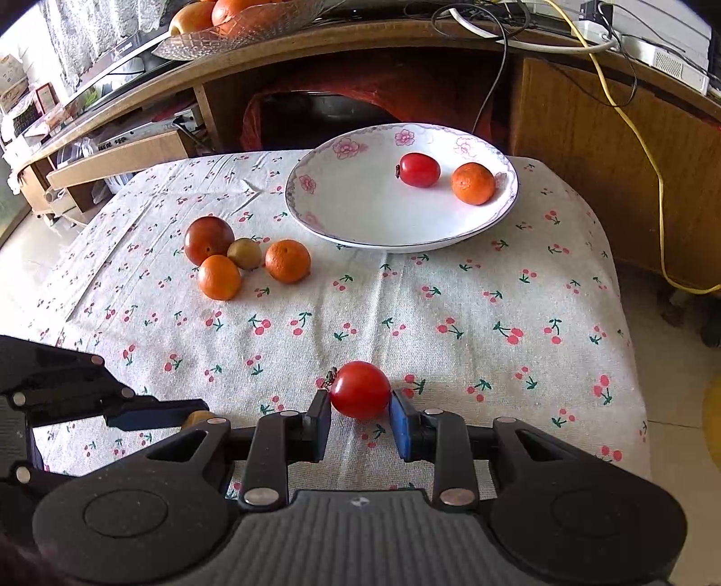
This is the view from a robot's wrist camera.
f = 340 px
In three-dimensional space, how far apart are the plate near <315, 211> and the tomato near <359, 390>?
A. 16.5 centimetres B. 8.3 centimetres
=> A
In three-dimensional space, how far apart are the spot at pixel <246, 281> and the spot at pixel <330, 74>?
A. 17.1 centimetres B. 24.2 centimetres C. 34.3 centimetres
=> C
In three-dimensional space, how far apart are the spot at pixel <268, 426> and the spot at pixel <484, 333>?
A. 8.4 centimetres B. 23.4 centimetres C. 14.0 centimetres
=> C
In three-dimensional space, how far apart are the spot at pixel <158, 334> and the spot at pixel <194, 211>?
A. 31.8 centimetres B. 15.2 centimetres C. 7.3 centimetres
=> B
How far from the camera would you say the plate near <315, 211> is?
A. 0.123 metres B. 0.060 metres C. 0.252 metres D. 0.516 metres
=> C
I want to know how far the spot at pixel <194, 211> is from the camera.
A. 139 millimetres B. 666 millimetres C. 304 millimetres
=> C
